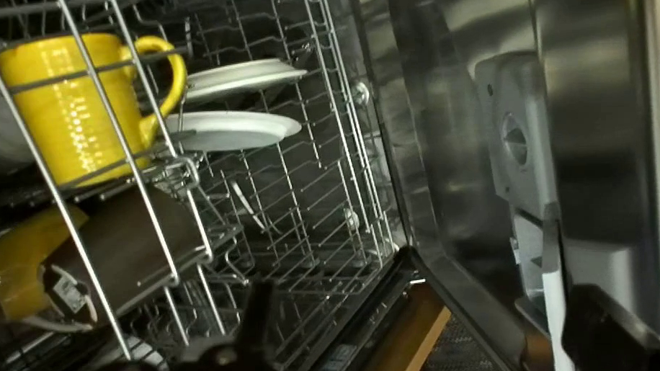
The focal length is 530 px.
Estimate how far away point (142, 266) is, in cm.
40.5
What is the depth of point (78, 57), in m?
0.36
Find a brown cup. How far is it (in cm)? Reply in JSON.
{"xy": [117, 231], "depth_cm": 41.1}
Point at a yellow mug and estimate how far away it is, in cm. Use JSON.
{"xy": [2, 283], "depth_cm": 45.8}
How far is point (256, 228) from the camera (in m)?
0.93
